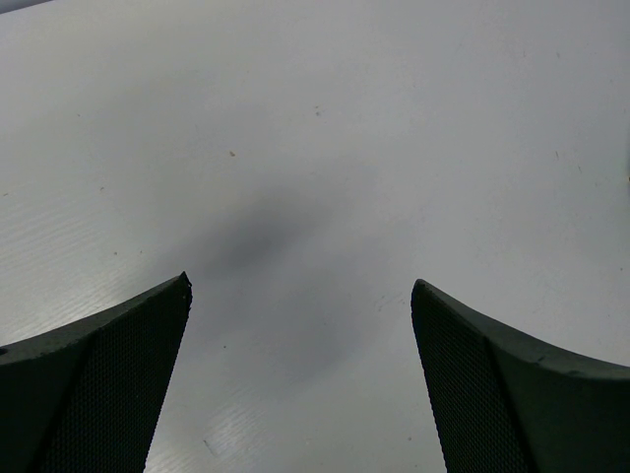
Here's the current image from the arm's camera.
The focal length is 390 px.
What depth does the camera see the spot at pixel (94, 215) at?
253 mm.

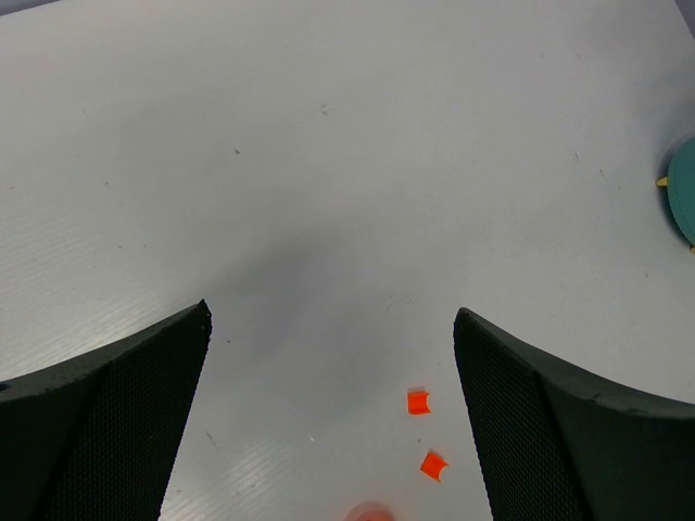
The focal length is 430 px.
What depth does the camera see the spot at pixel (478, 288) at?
381 mm.

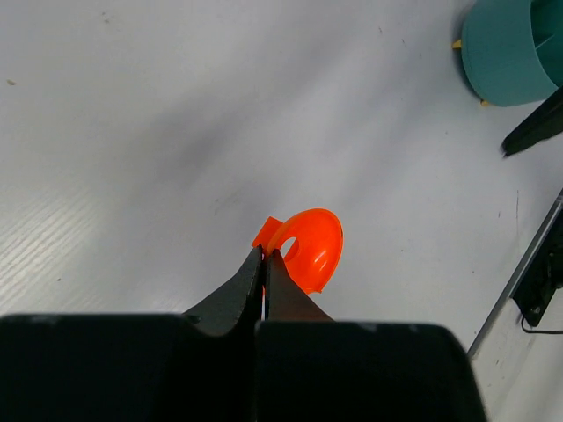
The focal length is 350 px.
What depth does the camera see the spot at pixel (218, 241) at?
304 mm.

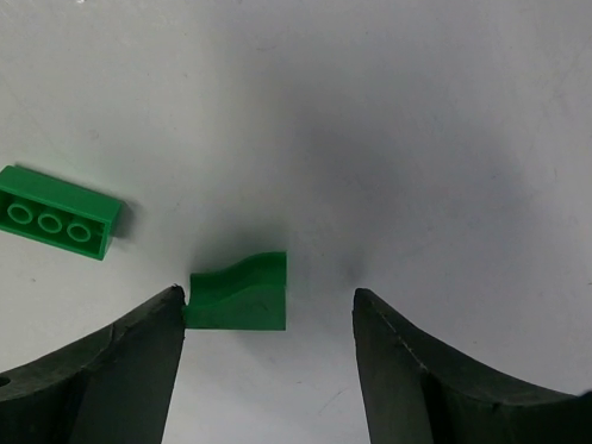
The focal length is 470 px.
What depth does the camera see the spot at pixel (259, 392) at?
190 mm.

